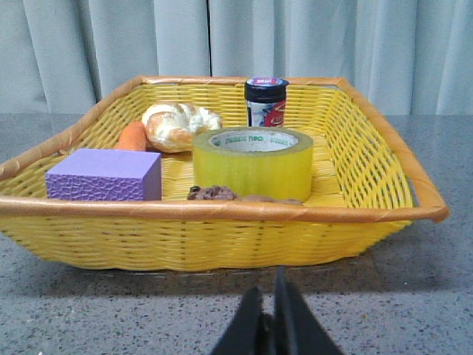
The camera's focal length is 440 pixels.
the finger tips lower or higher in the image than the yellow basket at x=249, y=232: lower
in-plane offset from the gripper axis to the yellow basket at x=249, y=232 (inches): left: 0.5; down: 1.6
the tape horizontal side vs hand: left
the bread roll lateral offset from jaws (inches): left: 4.0
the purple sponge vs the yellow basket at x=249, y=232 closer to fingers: yellow basket
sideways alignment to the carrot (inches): left: 5.4
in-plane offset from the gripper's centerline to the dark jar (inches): left: 0.1; up: 0.0
